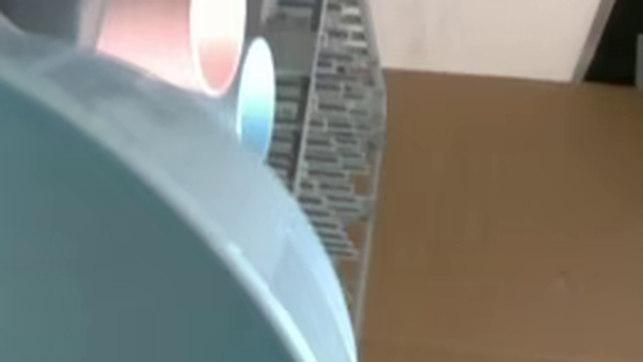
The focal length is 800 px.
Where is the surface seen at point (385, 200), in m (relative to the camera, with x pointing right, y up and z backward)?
(0.092, -0.029, -1.142)

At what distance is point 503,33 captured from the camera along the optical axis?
1.055m

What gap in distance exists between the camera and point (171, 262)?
122 mm

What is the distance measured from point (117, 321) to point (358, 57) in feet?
2.460

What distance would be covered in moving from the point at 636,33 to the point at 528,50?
0.469ft

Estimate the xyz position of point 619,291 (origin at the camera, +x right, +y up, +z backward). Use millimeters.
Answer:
(406, -151, -1067)

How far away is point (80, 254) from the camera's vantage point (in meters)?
0.127

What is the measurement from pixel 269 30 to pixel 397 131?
609 millimetres

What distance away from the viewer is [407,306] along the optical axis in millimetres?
1101

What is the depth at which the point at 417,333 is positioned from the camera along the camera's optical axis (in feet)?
3.574

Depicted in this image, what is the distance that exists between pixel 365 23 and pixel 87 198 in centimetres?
69.6

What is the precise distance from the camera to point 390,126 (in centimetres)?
117.0

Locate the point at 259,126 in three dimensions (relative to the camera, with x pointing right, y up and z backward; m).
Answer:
(-0.037, 0.032, -0.486)

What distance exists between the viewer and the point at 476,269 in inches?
43.41

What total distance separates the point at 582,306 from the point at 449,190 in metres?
0.242

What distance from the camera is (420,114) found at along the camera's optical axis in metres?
1.170

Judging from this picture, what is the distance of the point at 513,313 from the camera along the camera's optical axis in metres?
1.080

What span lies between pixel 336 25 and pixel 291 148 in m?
0.229
